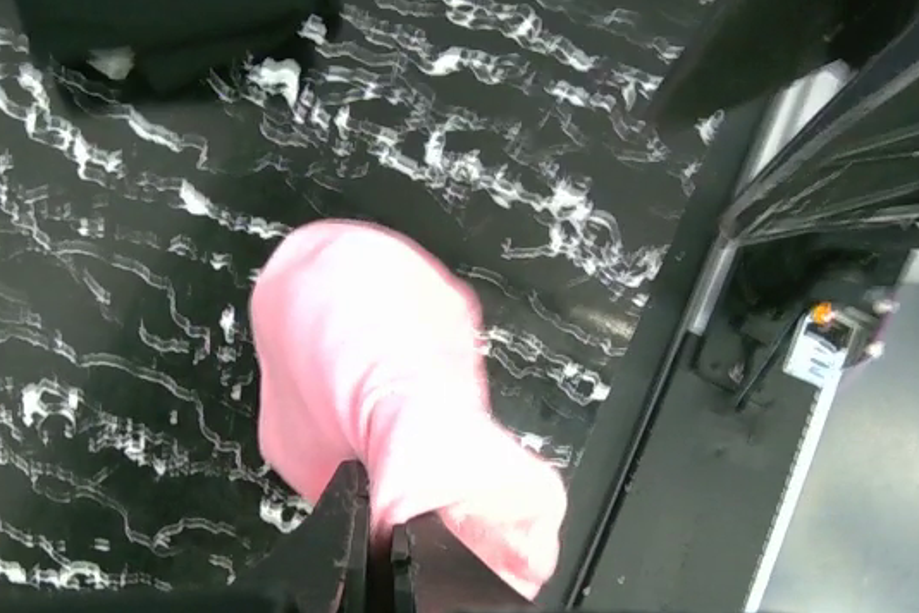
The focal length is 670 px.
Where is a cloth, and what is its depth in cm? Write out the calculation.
Pixel: (186, 21)
Edge pixels: (26, 30), (295, 30)
Size in pixels = 295 - 26 = 269 px
True size ≈ 19.2 cm
Distance from the camera = focal length · true size / size in pixels = 670 · 19.2 / 269 = 47.8 cm
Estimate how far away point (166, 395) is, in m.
0.496
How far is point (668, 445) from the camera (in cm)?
52.7
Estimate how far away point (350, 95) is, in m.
0.546
